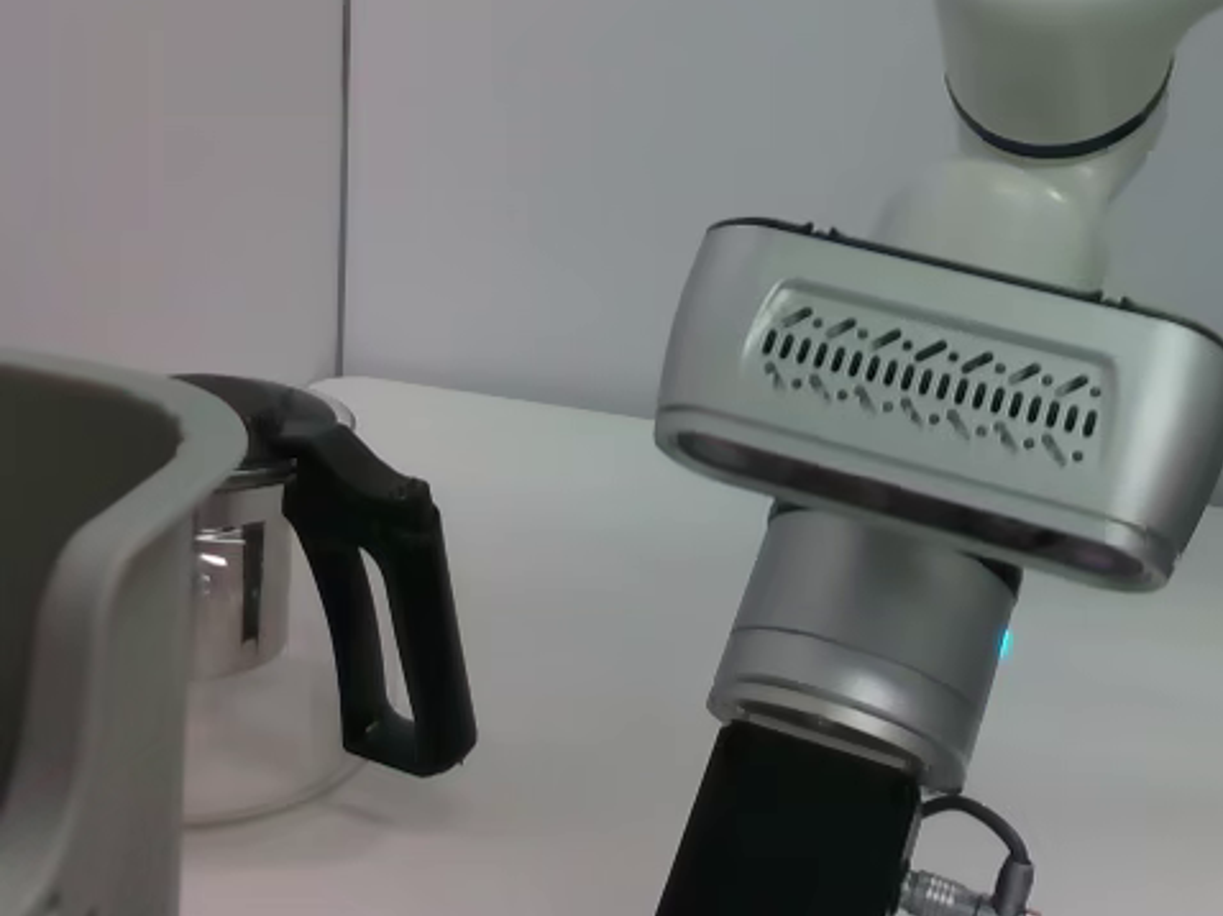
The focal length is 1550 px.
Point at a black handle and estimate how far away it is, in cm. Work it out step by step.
Pixel: (349, 505)
Edge pixels: (339, 424), (428, 774)
Span in the image = √((428 - 339)² + (774 - 424)²) = 361 px
Actual span ≈ 10.9 cm
Depth = focal length × actual span / span in the image = 1550 × 10.9 / 361 = 46.8 cm
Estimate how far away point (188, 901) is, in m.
0.439
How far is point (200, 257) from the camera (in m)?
0.727
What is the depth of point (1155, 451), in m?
0.288
